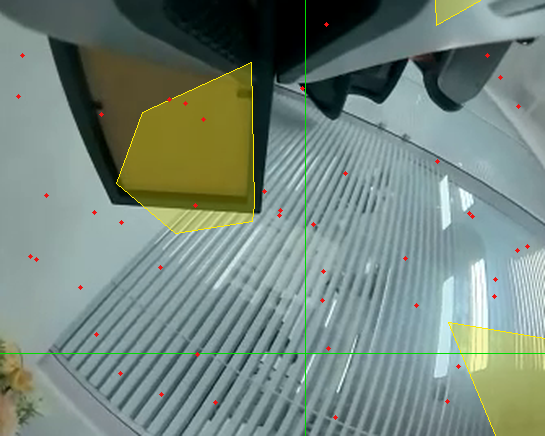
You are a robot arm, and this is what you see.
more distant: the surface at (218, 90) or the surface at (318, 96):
The surface at (318, 96)
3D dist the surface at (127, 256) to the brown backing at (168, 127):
35.8 cm
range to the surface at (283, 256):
50.4 cm
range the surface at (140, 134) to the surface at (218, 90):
4.7 cm
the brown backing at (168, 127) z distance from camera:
11.3 cm
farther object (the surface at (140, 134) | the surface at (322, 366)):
The surface at (322, 366)
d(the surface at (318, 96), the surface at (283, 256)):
60.7 cm
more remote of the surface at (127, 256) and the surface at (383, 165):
The surface at (383, 165)
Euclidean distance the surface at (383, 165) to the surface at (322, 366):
64.3 cm
